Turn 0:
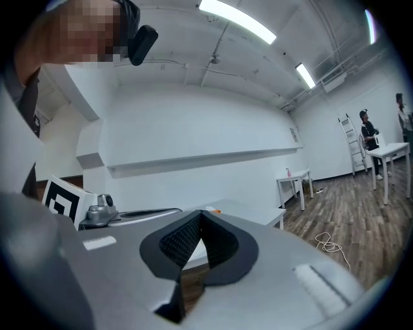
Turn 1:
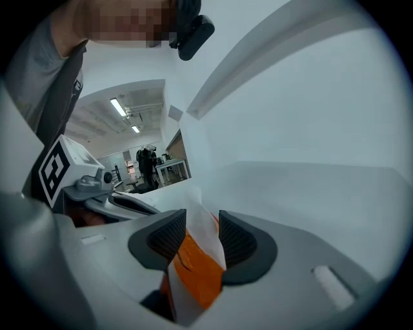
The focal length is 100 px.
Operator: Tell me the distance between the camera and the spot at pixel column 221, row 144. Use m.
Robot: 1.09
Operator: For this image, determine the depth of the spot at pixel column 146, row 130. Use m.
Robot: 5.79
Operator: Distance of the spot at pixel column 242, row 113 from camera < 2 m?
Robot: Yes
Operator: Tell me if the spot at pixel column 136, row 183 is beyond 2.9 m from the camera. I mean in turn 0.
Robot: No
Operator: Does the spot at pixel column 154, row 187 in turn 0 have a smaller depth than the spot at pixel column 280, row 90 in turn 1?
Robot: No
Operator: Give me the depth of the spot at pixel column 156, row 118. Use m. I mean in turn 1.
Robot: 4.80
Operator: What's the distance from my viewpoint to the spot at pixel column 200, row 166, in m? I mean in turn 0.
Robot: 1.59
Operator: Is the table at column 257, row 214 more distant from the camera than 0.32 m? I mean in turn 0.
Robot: Yes
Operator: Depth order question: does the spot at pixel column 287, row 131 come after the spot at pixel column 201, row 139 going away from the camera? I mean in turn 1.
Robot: No
